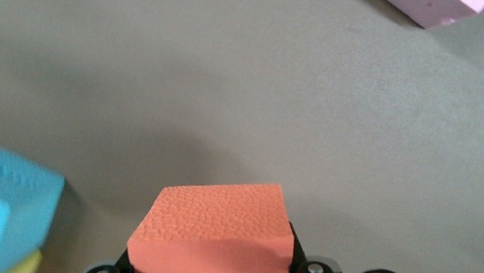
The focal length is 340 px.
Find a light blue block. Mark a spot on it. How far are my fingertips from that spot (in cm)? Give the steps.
Where the fingertips would meet: pixel (218, 235), depth: about 16.4 cm
Light blue block: pixel (8, 194), depth: about 22.2 cm
Forward = object depth - fingertip depth = 22.2 - 16.4 = 5.8 cm
Right of the fingertips: about -14.3 cm
Down from the fingertips: about -0.5 cm
Straight-line distance = sqrt(forward^2 + right^2 + down^2) = sqrt(5.8^2 + (-14.3)^2 + (-0.5)^2) = 15.4 cm
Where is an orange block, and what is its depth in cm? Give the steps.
Position in the image: (210, 250)
Opposite edges: (128, 252), (292, 252)
Apparent size = 292 - 128 = 164 px
Actual size: about 5.7 cm
Depth = focal length * actual size / apparent size = 340 * 5.7 / 164 = 11.8 cm
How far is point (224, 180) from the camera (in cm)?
26.1
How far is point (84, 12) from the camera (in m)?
0.256
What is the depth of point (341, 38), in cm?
24.4
